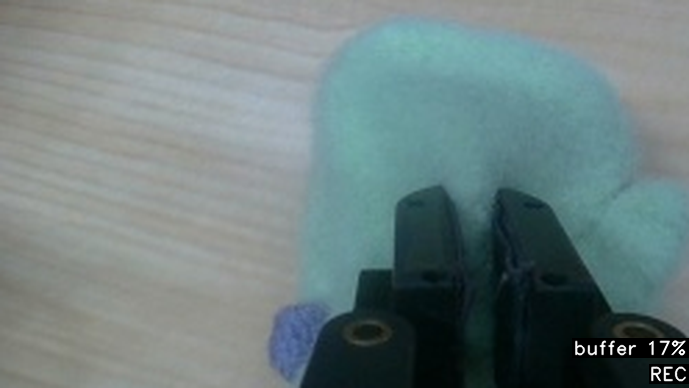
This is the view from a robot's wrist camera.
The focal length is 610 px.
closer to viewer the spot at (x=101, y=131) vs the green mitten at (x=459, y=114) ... the green mitten at (x=459, y=114)
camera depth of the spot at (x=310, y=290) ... 139 millimeters
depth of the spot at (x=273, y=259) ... 156 millimeters
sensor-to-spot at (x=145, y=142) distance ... 183 millimeters
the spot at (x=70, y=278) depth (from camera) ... 170 millimeters
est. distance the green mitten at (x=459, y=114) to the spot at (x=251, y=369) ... 83 millimeters
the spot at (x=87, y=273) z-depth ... 169 millimeters
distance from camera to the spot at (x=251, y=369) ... 146 millimeters
